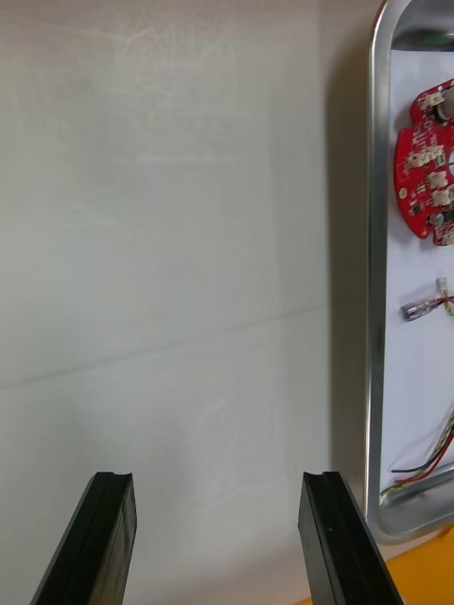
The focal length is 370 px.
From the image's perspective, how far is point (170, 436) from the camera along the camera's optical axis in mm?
219

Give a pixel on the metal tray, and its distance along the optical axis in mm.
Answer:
(374, 284), 207 mm

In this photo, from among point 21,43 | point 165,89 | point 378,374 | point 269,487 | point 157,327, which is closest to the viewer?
point 21,43

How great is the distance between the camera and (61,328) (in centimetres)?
18.3

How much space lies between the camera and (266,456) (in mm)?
247

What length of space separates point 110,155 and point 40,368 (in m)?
0.108

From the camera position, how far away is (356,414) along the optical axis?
0.263 metres

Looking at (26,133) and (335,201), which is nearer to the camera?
(26,133)

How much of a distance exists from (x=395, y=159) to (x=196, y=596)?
311 mm

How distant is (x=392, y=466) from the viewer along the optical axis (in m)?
0.289

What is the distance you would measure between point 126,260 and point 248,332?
0.265 ft

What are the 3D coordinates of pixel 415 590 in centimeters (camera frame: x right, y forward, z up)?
(15.6, 29.2, -22.8)

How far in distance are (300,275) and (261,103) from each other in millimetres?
94

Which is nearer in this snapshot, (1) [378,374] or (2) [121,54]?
(2) [121,54]

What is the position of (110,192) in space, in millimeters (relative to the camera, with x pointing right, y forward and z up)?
(-51, 174, 51)

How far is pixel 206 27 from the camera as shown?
0.171 metres

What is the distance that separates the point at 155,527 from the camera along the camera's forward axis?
232mm

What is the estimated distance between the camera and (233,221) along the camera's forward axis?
198 millimetres

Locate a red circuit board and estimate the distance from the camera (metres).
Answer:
(427, 161), 0.209 metres
